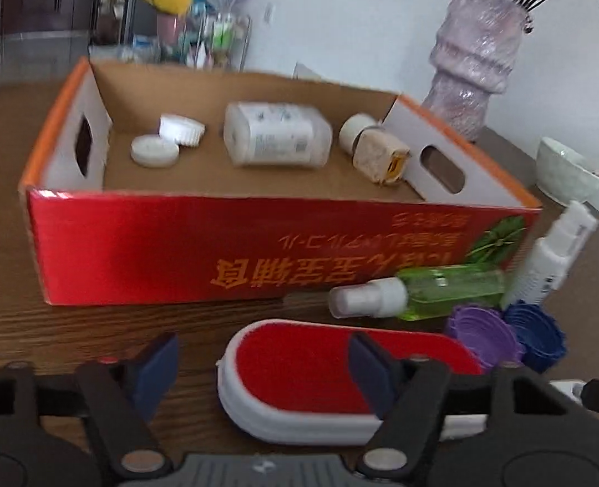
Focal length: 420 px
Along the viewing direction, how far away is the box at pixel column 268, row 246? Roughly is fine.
The depth of the box at pixel column 268, row 246 is 20cm.

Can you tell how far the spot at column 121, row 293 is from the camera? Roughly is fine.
In camera coordinates, the spot at column 121, row 293 has a depth of 19cm.

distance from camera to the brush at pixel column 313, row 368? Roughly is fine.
The range from the camera to the brush at pixel column 313, row 368 is 17cm.

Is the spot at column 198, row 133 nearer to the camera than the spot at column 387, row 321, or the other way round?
The nearer to the camera, of the spot at column 387, row 321 and the spot at column 198, row 133, is the spot at column 387, row 321.

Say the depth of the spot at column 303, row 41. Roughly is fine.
In camera coordinates, the spot at column 303, row 41 has a depth of 145cm.

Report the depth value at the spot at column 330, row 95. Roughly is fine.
The z-distance from the camera to the spot at column 330, row 95 is 41cm.

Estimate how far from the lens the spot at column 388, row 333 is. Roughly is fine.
The z-distance from the camera to the spot at column 388, row 333 is 20cm.

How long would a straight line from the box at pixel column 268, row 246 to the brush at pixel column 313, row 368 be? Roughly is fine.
As the crow flies, the box at pixel column 268, row 246 to the brush at pixel column 313, row 368 is 6cm.

